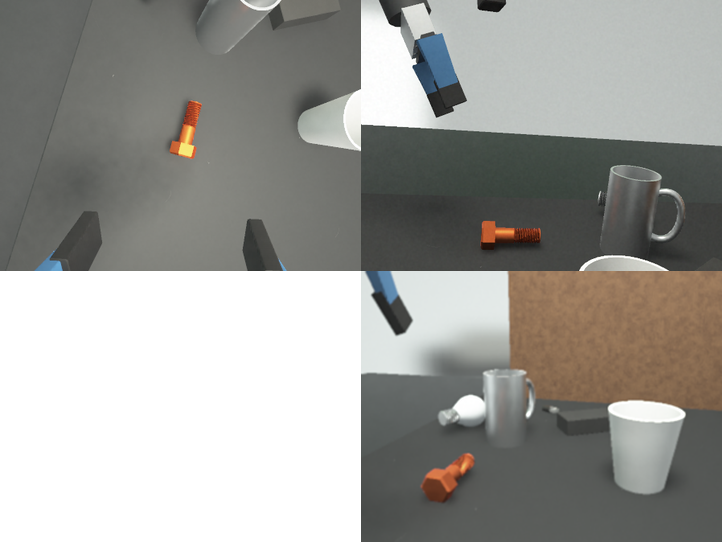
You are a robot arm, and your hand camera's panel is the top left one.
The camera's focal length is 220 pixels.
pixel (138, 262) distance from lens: 11.4 inches
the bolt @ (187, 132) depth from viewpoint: 11.3 inches
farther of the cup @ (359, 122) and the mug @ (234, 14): The cup
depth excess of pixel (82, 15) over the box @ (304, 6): 27.9 inches
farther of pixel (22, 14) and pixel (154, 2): Pixel (22, 14)
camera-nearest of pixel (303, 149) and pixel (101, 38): Pixel (101, 38)
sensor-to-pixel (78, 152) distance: 11.0 inches
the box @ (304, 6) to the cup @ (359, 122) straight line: 7.8 inches
